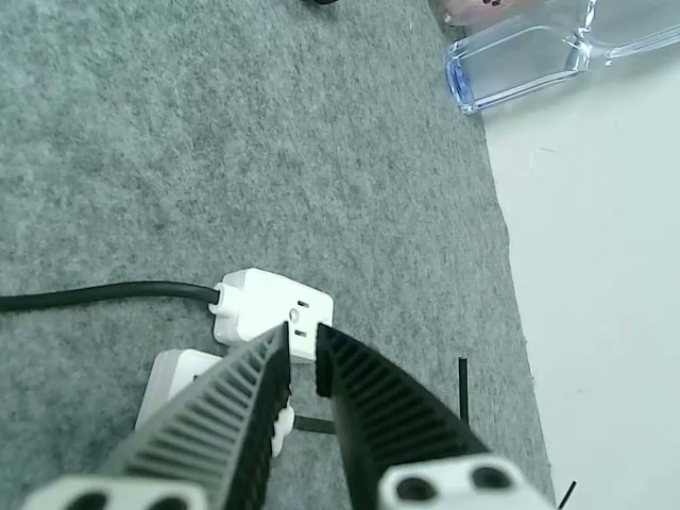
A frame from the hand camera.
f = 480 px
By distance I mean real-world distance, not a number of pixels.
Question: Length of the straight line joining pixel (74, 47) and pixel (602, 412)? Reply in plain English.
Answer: roughly 458 mm

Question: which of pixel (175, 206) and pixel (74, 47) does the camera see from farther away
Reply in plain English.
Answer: The farther one is pixel (175, 206).

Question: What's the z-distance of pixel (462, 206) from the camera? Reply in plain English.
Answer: Roughly 318 mm.

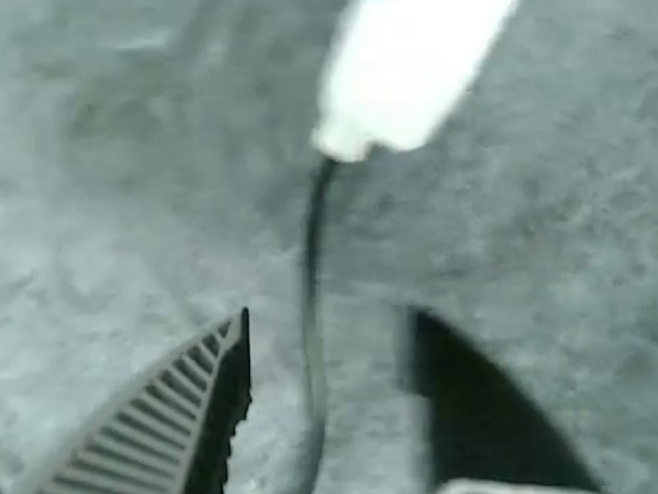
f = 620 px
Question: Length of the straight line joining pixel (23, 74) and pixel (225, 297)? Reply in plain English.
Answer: roughly 63 mm

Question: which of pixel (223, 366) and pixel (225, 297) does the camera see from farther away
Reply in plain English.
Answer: The farther one is pixel (225, 297).

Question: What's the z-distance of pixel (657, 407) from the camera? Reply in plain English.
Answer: Roughly 142 mm.

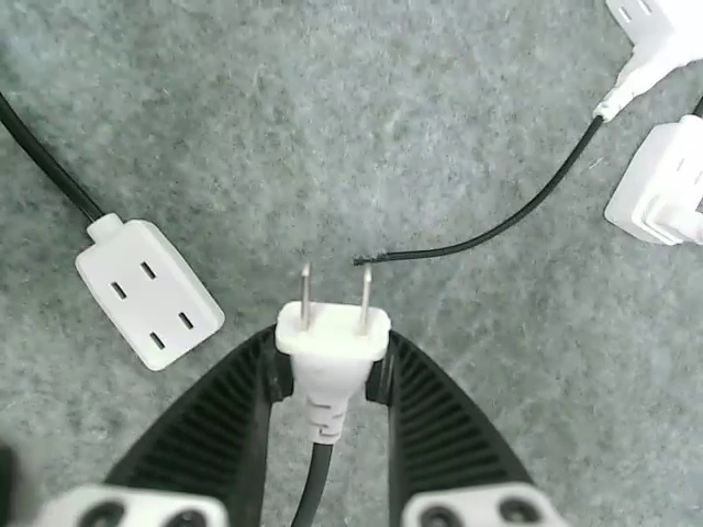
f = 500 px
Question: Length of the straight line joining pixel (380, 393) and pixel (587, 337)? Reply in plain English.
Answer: roughly 167 mm

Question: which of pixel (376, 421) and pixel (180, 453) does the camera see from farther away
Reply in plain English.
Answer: The farther one is pixel (376, 421).

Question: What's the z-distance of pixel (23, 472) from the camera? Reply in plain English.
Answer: Roughly 196 mm.

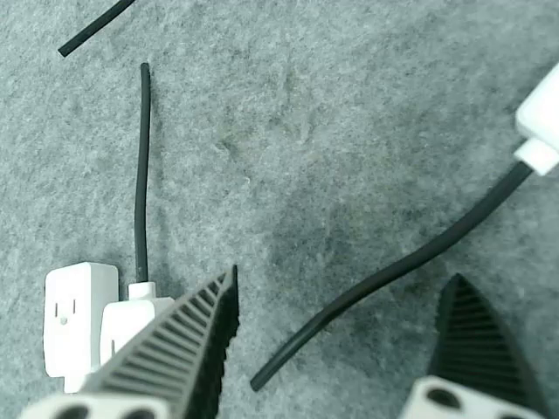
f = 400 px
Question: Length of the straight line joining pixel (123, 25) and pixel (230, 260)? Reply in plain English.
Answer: roughly 135 mm

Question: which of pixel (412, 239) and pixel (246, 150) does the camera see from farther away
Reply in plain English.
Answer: The farther one is pixel (246, 150).

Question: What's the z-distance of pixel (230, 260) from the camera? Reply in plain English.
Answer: Roughly 154 mm.

